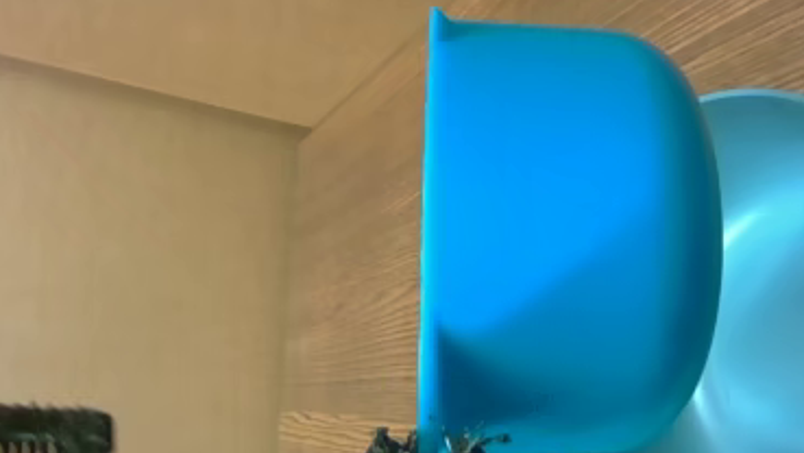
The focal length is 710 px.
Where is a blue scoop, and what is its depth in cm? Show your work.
Location: (569, 194)
Opposite edges: (424, 240), (721, 248)
Apparent span = √((721 − 424)² + (248 − 240)²) = 297 px
True span ≈ 4.2 cm
Distance from the camera = focal length × true span / apparent span = 710 × 4.2 / 297 = 10.0 cm
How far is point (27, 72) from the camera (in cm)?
80.8
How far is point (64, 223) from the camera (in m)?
0.816
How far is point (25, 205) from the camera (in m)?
0.796
